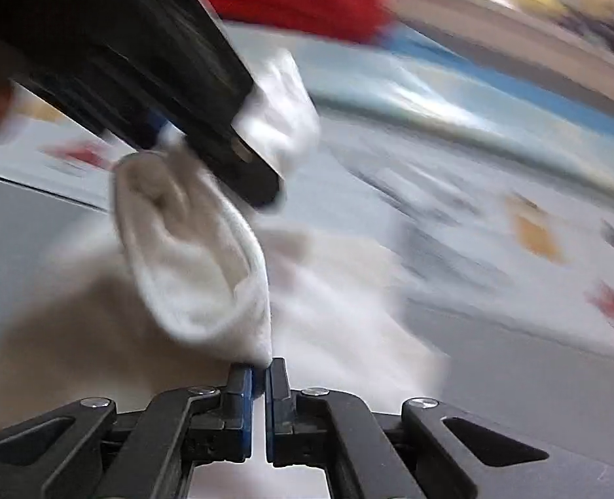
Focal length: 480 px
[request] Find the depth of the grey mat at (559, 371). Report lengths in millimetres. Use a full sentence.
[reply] The grey mat at (559, 371) has a depth from the camera of 394 millimetres.
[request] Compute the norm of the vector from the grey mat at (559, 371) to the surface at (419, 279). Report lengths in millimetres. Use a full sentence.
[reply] A string stretched from the grey mat at (559, 371) to the surface at (419, 279) would measure 159 millimetres.
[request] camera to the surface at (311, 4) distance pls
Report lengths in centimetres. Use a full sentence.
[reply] The camera sees the surface at (311, 4) at a depth of 85 centimetres.
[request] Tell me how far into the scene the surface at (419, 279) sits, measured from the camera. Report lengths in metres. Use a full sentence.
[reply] The depth of the surface at (419, 279) is 0.45 metres.
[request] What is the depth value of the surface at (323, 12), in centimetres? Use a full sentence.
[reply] The z-distance from the camera to the surface at (323, 12) is 86 centimetres.
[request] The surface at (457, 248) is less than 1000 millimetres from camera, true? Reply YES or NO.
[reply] YES
